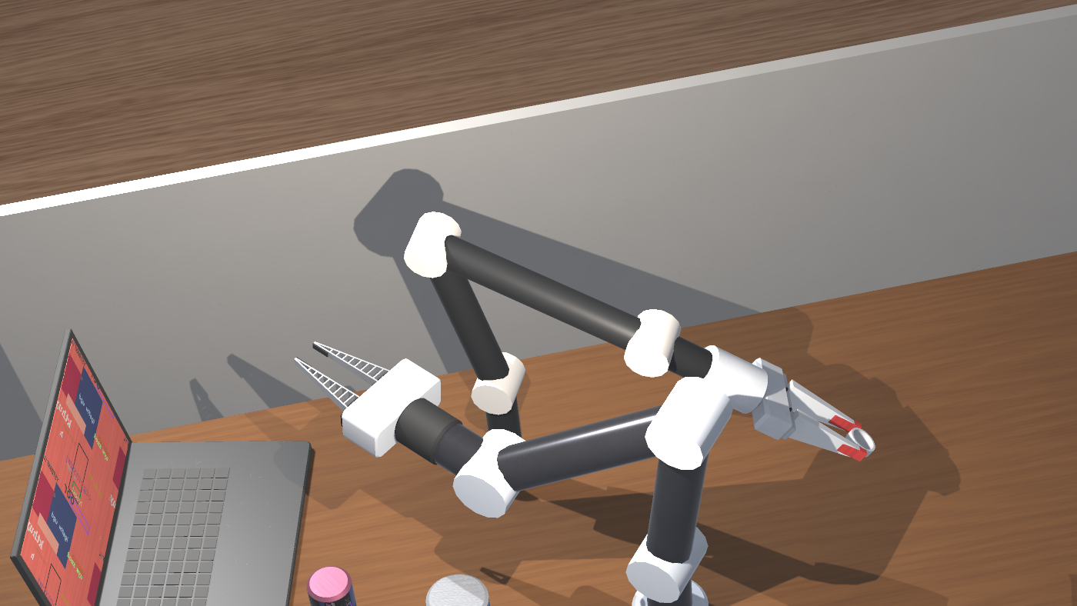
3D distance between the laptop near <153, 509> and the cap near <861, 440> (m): 0.90
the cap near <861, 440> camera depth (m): 3.09
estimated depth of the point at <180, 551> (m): 3.25
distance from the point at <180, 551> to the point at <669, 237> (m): 0.79
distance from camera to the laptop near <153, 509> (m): 3.30
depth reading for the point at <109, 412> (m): 3.32
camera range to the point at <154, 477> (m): 3.34
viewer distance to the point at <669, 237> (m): 3.53
